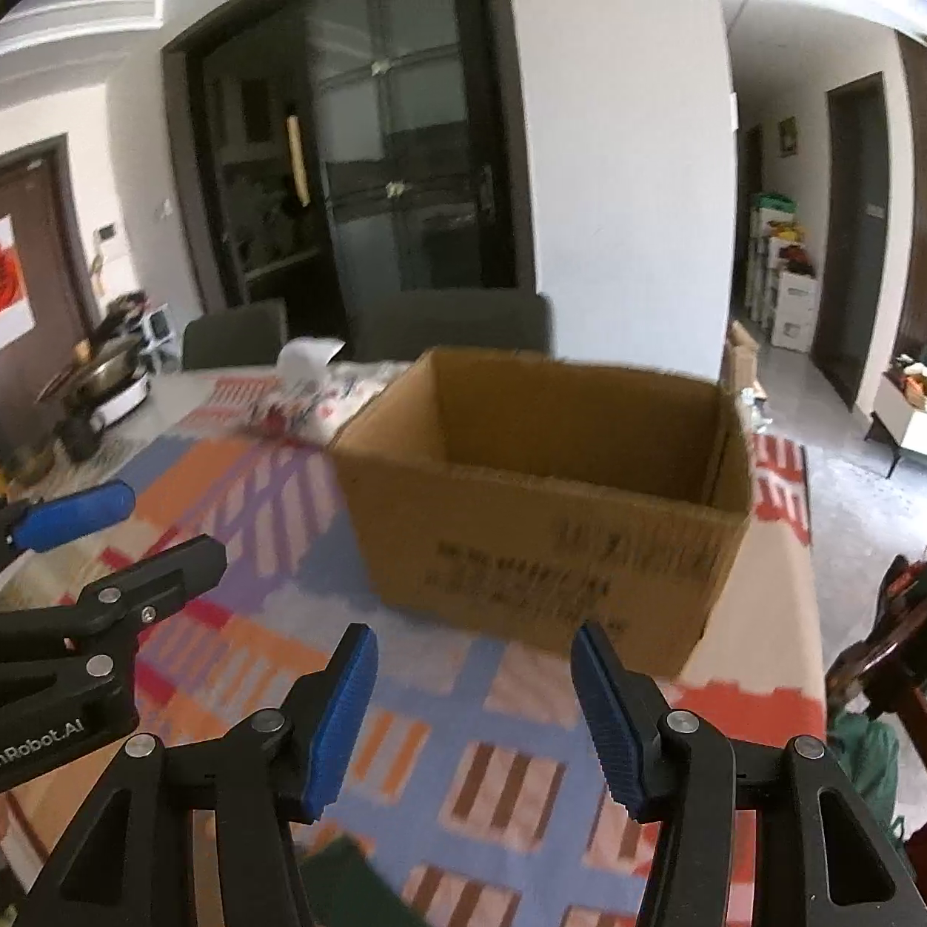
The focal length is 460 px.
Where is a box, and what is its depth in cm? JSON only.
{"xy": [523, 496], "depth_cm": 21.2}
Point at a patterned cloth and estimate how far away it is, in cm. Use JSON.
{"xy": [477, 800], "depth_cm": 22.5}
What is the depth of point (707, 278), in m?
1.073
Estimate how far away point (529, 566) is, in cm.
24.4
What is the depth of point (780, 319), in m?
2.564
